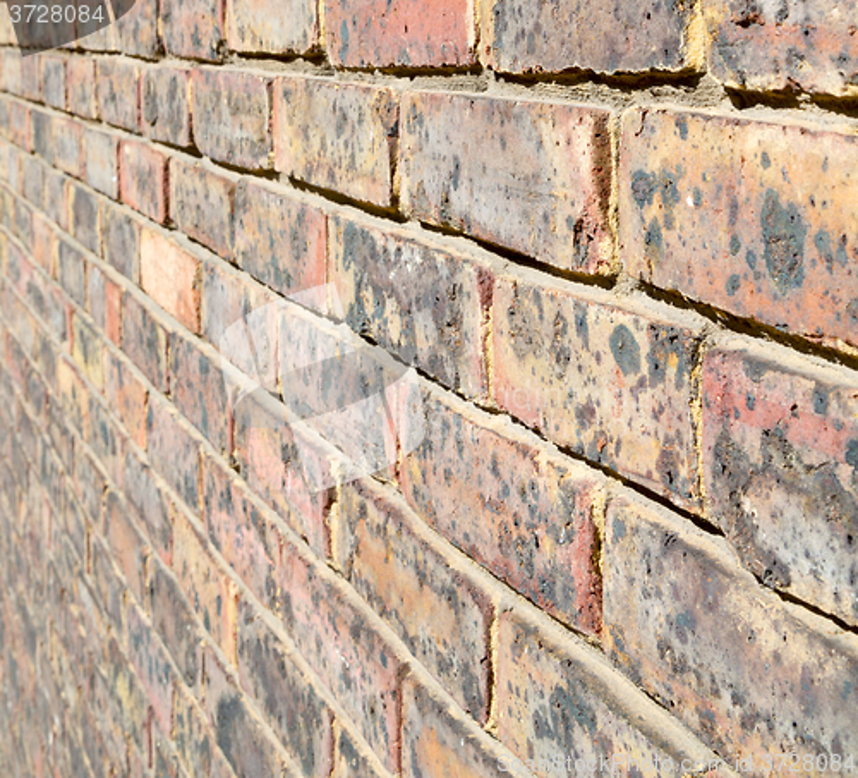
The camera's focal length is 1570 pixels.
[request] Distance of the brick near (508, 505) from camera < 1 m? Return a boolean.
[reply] True
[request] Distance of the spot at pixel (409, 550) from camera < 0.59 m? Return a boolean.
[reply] False
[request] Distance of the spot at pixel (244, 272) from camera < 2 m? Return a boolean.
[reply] True
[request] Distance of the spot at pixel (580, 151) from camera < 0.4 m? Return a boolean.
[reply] False
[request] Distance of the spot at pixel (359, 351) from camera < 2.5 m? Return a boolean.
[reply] True
